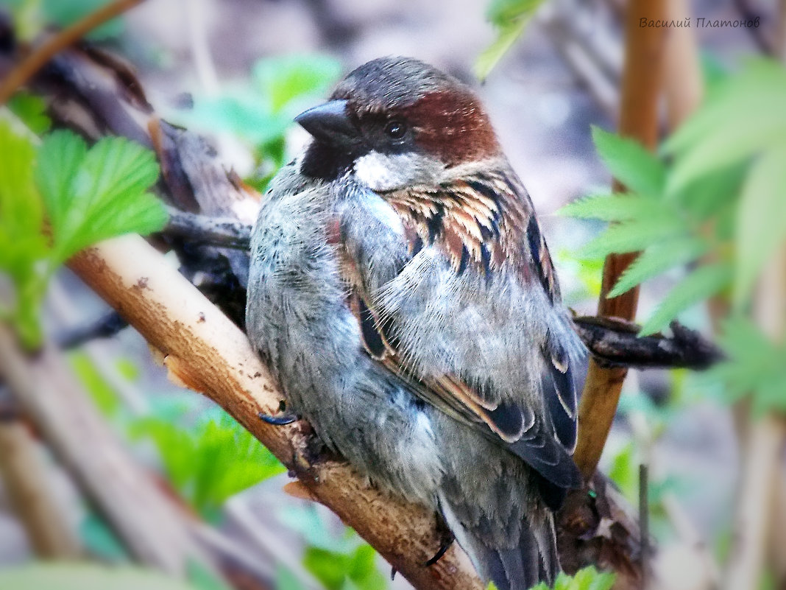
Q1. Tell me how far into the scene the dark twig near (644,348) sits, measured from the camera.
A: 17 centimetres B: 12 centimetres C: 25 centimetres D: 36 centimetres
A1. C

Q2. Point (415,191) — depth?
A: 27 centimetres B: 55 centimetres
A2. A

Q3. Estimate the camera's range to the green leaf near (207,457).
A: 25 centimetres B: 10 centimetres C: 40 centimetres D: 15 centimetres
A3. A

Q4. Tell me how far into the scene the serrated green leaf near (97,190) sits, measured from the camera.
A: 12 centimetres B: 3 centimetres C: 23 centimetres D: 6 centimetres
A4. C

Q5. Compute the depth of point (391,194) in camera coordinates.
A: 27 centimetres B: 13 centimetres
A5. A

Q6. How far from the camera would you say point (555,446) is?
A: 25 centimetres B: 37 centimetres
A6. A

Q7. Estimate the camera's range to point (126,65).
A: 45 centimetres B: 10 centimetres C: 27 centimetres D: 16 centimetres
A7. C

